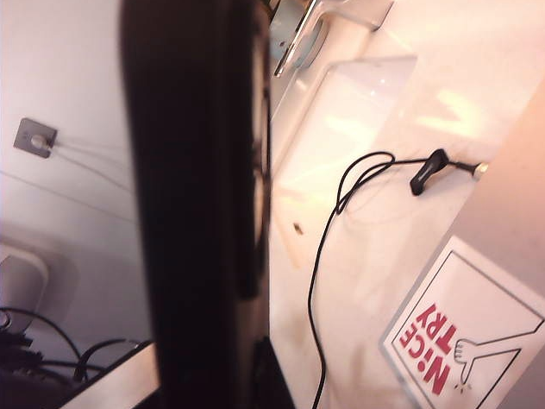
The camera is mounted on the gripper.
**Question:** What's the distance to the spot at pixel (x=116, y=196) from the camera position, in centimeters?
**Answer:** Roughly 112.5 cm

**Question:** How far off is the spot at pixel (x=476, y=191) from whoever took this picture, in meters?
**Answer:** Roughly 0.251 m

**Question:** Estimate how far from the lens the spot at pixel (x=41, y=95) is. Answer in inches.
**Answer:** Roughly 40.1 in

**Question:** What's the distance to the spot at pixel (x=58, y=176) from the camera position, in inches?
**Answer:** Roughly 42.9 in

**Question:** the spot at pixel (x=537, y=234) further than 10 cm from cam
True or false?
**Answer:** True

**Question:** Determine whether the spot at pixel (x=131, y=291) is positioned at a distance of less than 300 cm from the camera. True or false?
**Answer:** True

